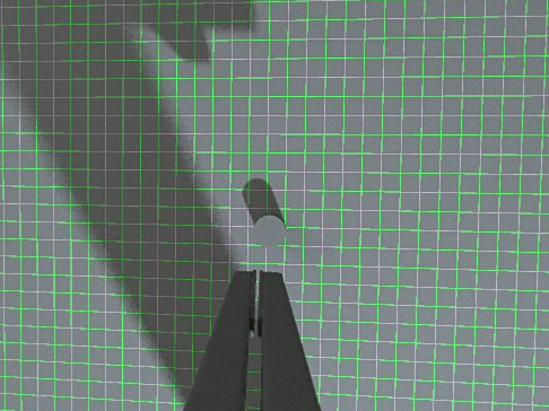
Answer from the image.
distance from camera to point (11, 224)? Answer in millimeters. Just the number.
239
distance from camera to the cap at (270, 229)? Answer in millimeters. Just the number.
210
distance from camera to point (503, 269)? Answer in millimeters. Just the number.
236
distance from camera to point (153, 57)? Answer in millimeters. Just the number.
227
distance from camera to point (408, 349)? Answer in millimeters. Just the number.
242
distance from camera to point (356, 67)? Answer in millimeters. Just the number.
226
